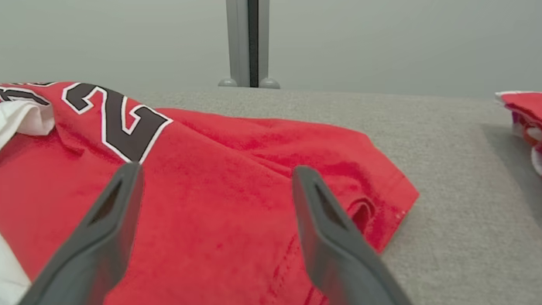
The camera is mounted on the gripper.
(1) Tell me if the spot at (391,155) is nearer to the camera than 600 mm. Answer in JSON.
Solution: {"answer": true}
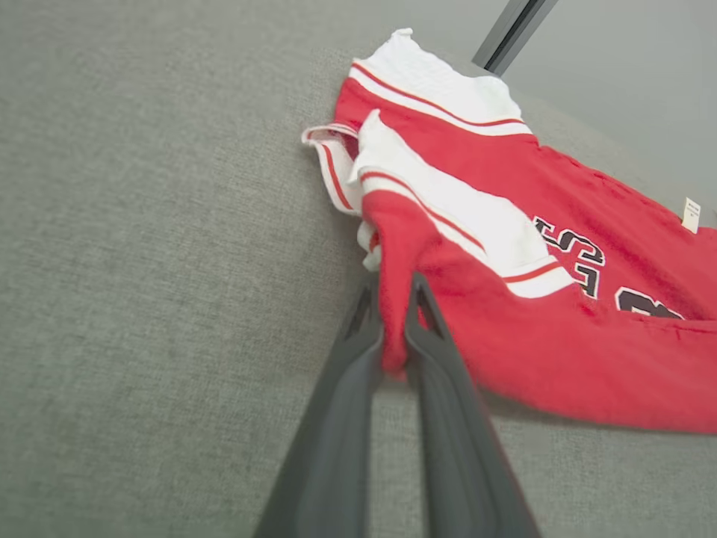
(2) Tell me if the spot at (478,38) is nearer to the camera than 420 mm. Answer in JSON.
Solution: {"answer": false}
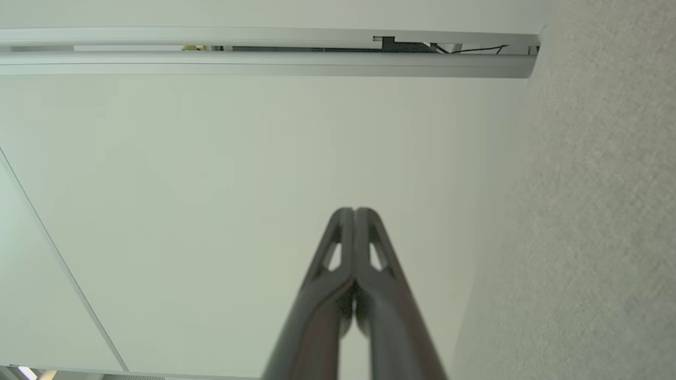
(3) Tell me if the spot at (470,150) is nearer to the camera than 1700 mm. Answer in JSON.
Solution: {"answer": true}
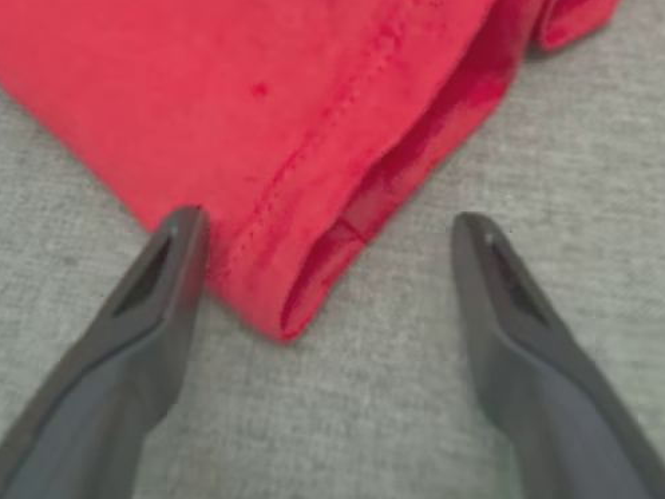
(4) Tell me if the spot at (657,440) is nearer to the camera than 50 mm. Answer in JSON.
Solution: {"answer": false}
